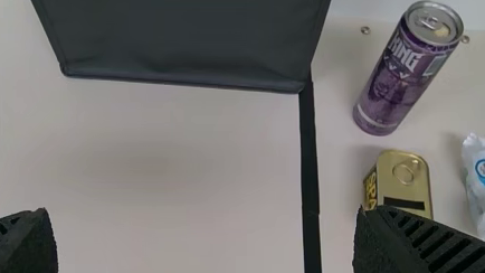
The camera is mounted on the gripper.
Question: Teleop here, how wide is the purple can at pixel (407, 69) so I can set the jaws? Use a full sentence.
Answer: Width-wise, the purple can at pixel (407, 69) comes in at 5.4 centimetres.

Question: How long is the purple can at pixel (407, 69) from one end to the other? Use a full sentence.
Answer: The overall length of the purple can at pixel (407, 69) works out to 15.8 centimetres.

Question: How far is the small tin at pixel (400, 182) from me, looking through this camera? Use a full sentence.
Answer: The small tin at pixel (400, 182) has a depth from the camera of 44.7 centimetres.

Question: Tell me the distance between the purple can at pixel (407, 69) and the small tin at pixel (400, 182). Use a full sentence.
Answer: The actual distance between the purple can at pixel (407, 69) and the small tin at pixel (400, 182) is close to 11.1 centimetres.

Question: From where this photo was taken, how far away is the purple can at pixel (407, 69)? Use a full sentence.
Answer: The estimated depth of the purple can at pixel (407, 69) from the camera is 41.9 centimetres.

